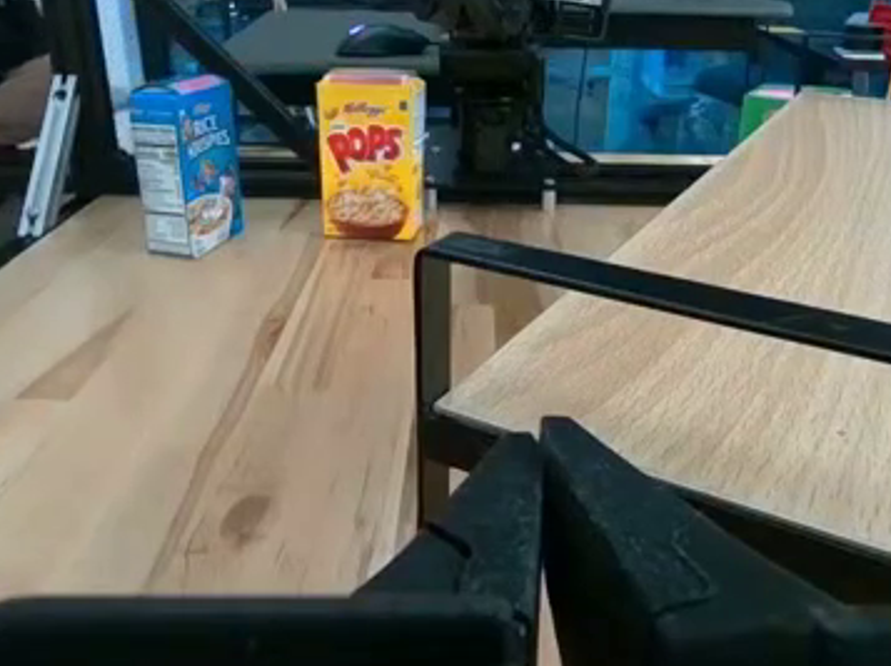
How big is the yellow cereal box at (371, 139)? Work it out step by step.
True size ≈ 12.8 cm
Edges: (371, 71), (371, 238)
Apparent size = 238 - 71 = 167 px
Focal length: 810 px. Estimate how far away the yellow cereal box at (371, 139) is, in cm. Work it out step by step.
Depth = focal length × true size / apparent size = 810 × 12.8 / 167 = 62.1 cm
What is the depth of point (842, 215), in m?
0.26
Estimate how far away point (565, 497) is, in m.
0.09
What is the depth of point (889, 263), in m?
0.23
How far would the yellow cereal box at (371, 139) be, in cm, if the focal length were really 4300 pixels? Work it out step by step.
Depth = focal length × true size / apparent size = 4300 × 12.8 / 167 = 329.6 cm
